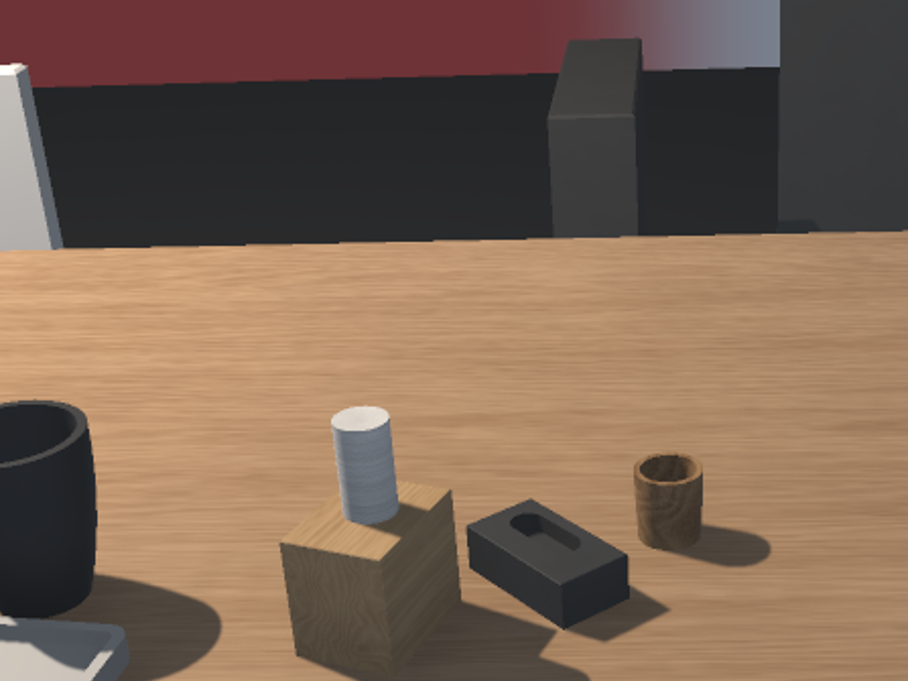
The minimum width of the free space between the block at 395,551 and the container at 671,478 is 102 mm.
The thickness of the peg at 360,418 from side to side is 26 mm.
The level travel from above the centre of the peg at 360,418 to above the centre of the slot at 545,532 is 87 mm.
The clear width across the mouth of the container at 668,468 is 30 mm.
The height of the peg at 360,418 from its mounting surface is 48 mm.
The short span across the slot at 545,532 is 18 mm.
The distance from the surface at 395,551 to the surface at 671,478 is 182 mm.
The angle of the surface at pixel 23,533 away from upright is 7°.
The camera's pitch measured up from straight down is 67°.
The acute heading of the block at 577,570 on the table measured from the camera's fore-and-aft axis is 33°.
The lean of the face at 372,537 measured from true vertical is 90°.
